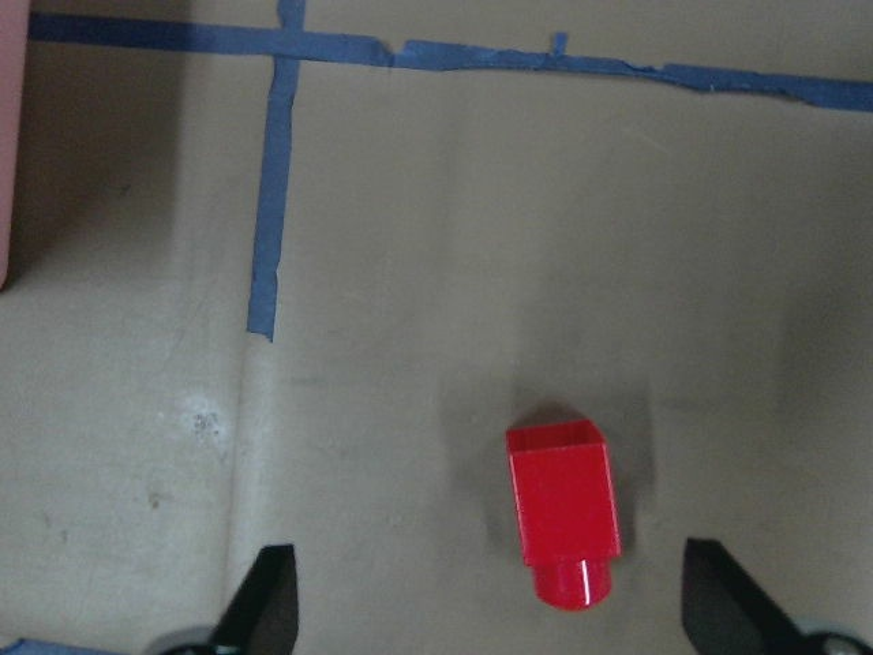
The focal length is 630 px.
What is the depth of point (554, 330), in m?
0.226
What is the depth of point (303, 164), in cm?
22.8
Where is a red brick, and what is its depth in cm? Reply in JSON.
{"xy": [562, 512], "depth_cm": 19.8}
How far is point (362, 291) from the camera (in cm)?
23.0
